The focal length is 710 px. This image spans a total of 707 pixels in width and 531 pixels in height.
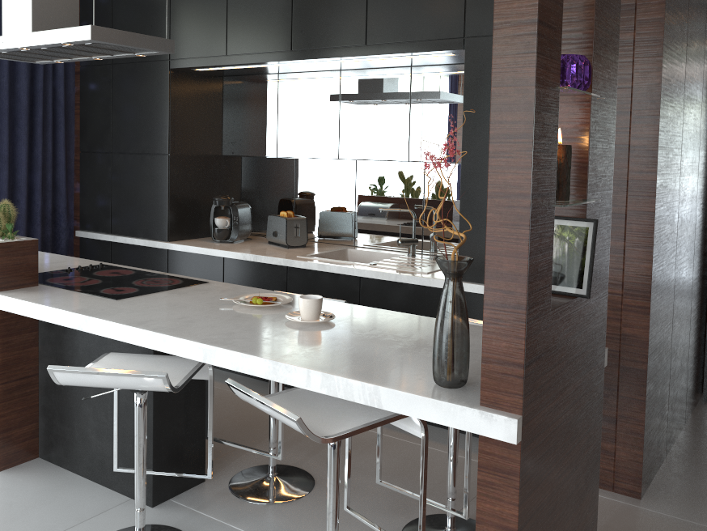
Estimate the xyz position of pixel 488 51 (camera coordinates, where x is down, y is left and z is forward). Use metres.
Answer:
(-0.99, -0.63, 3.24)

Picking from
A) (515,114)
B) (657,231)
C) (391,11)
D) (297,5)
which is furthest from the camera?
(297,5)

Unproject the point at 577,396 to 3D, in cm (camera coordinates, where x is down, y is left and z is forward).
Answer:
(37, -64, 210)

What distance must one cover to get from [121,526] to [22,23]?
226 cm

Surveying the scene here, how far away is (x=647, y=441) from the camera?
3.01m

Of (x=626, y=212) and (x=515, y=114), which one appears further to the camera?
(x=626, y=212)

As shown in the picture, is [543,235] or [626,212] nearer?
[543,235]

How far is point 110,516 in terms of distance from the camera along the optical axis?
9.06ft

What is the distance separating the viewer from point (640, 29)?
2732mm

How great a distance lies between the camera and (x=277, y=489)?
2.96 meters

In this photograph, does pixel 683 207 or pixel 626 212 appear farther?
pixel 683 207

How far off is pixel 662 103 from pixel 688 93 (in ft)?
1.92

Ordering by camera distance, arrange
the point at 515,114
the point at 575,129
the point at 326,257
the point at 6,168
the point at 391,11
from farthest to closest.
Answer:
the point at 6,168 > the point at 326,257 > the point at 391,11 > the point at 575,129 > the point at 515,114

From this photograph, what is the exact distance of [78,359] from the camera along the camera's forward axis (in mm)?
3008

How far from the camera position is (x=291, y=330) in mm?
2463

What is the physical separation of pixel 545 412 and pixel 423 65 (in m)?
2.58

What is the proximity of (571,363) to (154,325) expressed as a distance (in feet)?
4.50

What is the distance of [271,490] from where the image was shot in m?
2.96

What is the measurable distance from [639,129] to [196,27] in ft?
8.93

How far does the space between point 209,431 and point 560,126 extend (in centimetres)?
162

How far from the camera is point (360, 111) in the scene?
13.9ft

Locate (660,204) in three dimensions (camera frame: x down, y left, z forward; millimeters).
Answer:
(-247, -1240, 2871)

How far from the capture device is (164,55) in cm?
445
